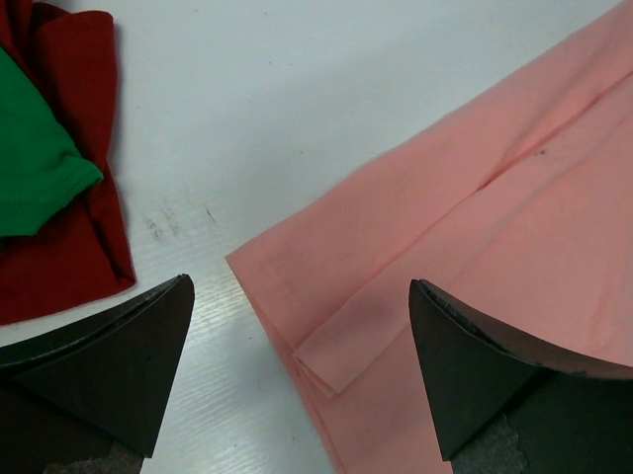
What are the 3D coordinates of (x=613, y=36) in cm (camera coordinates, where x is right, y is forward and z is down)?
(24.9, 32.0, -17.0)

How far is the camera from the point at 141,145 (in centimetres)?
27.8

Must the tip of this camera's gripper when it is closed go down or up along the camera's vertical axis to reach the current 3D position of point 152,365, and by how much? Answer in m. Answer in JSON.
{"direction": "down", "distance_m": 0.020}

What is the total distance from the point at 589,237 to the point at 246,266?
255mm

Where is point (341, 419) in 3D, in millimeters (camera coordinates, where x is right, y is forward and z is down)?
(17, 252, 118)

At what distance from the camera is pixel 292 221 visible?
0.27 m

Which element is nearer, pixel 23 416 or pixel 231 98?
pixel 23 416

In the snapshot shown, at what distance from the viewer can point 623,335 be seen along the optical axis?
27.6cm

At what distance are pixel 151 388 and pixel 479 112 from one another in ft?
0.94

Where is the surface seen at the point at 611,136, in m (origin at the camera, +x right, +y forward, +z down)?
(0.233, 0.301, -0.081)

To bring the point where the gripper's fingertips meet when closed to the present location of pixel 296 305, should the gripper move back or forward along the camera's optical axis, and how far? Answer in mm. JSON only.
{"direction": "forward", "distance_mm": 110}

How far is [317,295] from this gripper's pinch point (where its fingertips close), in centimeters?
11.5

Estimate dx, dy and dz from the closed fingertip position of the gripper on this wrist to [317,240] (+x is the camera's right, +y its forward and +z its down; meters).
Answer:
(0.008, 0.117, -0.017)

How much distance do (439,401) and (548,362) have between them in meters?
0.05

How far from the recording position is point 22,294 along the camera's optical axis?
9.31 inches

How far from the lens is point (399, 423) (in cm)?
25.4

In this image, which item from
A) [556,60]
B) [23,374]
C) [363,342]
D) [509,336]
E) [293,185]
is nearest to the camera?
[23,374]

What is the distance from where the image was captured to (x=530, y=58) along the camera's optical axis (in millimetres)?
317

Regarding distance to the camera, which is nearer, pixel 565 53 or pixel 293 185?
pixel 293 185

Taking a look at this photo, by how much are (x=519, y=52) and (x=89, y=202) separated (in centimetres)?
34.9

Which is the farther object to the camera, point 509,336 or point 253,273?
point 253,273

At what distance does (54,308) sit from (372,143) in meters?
0.24

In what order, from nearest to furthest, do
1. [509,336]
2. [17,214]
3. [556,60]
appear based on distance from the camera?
[509,336] → [17,214] → [556,60]

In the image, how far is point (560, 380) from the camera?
0.06m

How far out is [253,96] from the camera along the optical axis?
29.3 centimetres

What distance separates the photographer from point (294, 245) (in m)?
0.26

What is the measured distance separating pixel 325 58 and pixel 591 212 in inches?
9.32
